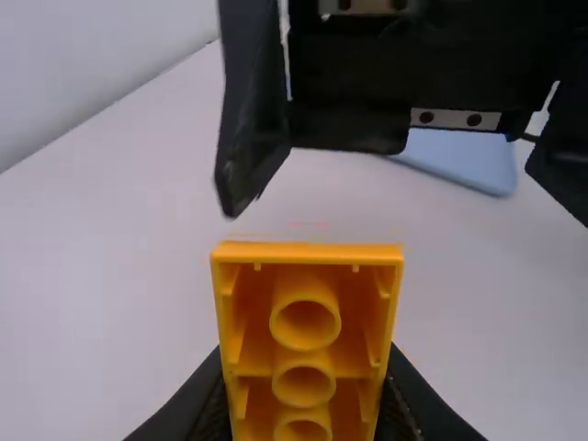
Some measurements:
Find the depth of the point at x=26, y=320. Measure in meters.
Answer:
0.270 metres
Let me know the depth of the point at x=476, y=128. Measure in meters.
Answer:
0.152 metres
Tell me how far it is between the point at x=501, y=342 and the point at x=26, y=320. Measure in meters.
Answer:
0.400 metres
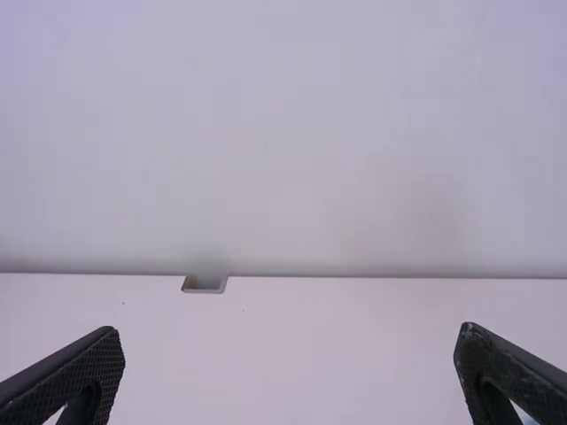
Find the depth of the point at x=11, y=314. Measure in meters.
Answer:
0.499 metres
Let me know the depth of the point at x=477, y=125. Measure in meters.
Answer:
0.361 metres
Tell me how far it is between the point at x=58, y=189 and the point at x=484, y=335. Measure in meters.
Answer:
0.547 metres
